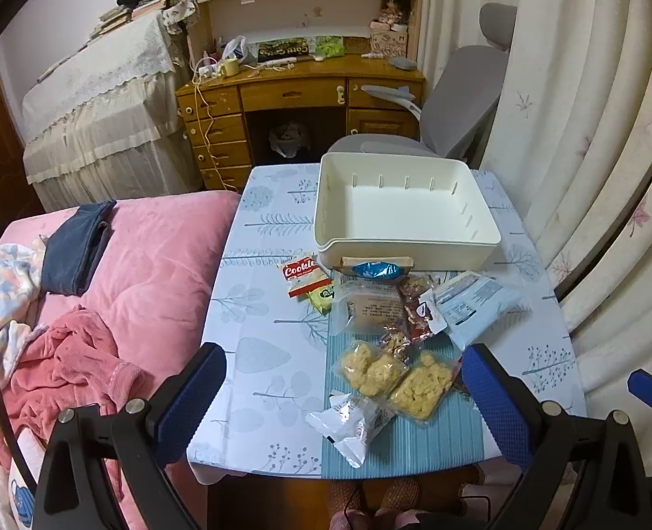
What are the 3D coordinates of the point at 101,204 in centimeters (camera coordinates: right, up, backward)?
(-84.1, 22.5, -81.6)

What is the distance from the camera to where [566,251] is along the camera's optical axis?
40.6 cm

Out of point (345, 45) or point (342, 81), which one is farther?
point (345, 45)

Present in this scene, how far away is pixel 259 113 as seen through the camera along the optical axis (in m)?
1.409

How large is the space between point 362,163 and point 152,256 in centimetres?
62.1

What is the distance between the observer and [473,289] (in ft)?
1.339

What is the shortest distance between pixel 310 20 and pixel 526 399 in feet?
6.038

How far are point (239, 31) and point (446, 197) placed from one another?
1.600m

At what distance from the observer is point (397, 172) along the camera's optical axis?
594 mm

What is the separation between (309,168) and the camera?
0.689 metres

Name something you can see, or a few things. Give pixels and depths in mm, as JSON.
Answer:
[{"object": "white wrapped packet", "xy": [354, 420], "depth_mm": 292}, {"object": "empty cream bin", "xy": [406, 248], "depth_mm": 434}, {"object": "tabletop", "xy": [259, 322], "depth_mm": 448}]

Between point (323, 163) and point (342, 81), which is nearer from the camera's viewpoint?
point (323, 163)

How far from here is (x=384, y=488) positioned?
0.747 metres

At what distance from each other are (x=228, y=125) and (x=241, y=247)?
102.2 cm

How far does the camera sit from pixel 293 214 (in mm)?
592

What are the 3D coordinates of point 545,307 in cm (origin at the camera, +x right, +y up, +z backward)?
(41.9, -8.2, -42.9)

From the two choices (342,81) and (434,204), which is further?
(342,81)

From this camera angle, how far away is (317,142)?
177.9cm
